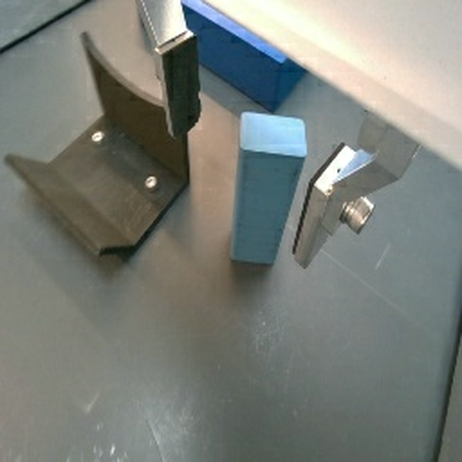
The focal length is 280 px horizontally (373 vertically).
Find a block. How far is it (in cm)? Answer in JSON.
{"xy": [273, 150], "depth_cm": 16.7}
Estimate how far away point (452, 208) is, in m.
0.28
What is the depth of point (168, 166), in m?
0.28
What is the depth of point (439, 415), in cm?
20.3
